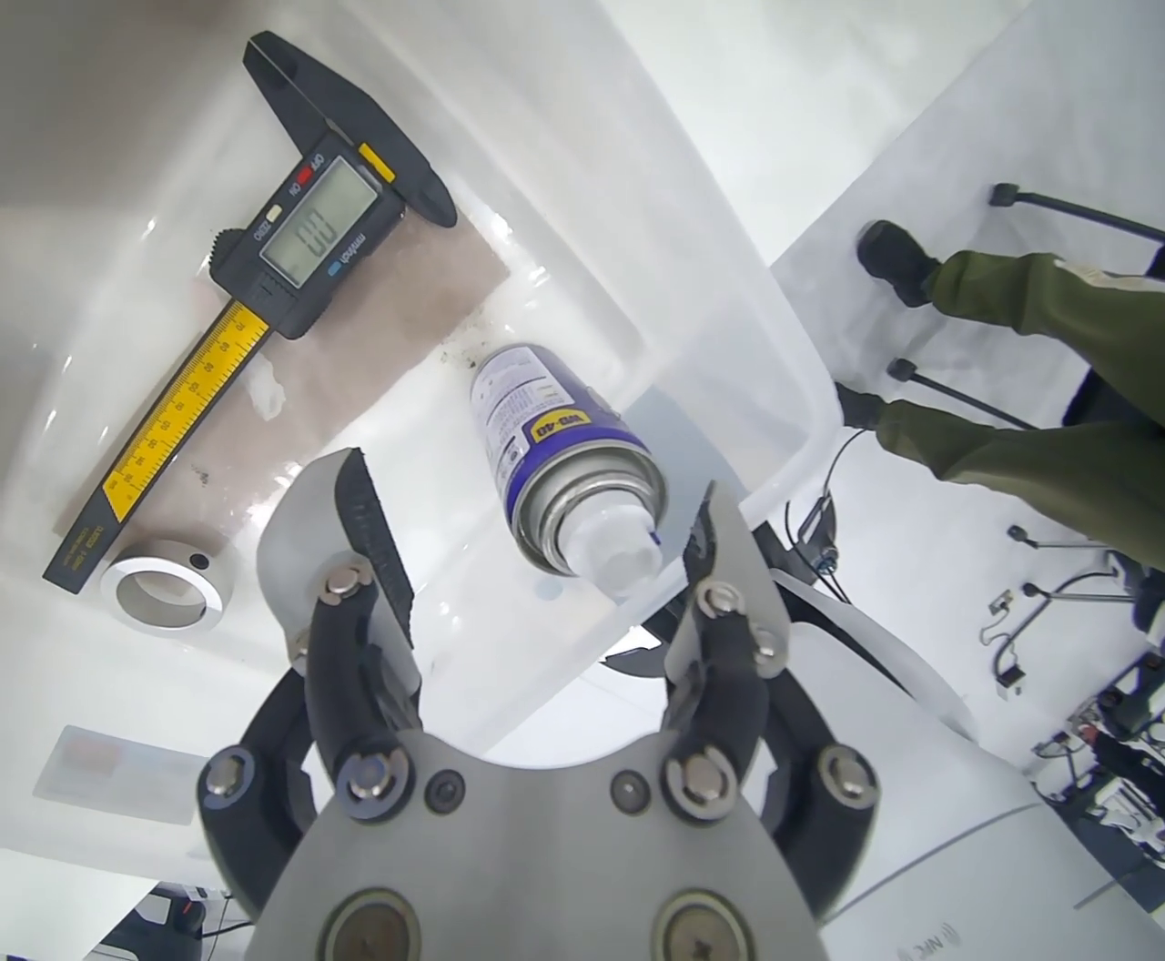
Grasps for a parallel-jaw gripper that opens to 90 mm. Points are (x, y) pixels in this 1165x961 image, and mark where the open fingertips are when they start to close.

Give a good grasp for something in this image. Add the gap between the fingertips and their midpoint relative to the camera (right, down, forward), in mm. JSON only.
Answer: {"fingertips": [[91, 545], [250, 612]], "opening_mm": 72, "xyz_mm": [-175, 44, 193]}

